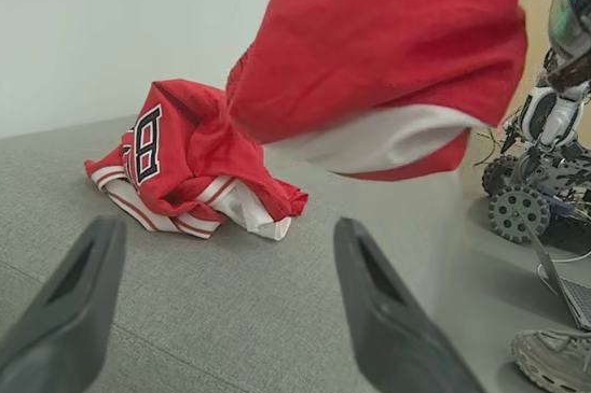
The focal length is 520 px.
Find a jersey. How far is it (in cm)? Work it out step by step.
Position in the image: (182, 166)
Endpoints: (136, 119), (278, 240)
Apparent size = √((278 − 136)² + (240 − 119)²) = 187 px
Actual size ≈ 17.1 cm
Distance from the camera = focal length × actual size ÷ apparent size = 520 × 17.1 ÷ 187 = 47.6 cm
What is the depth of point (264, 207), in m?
0.467
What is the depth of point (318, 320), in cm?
41.7
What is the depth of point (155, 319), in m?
0.388
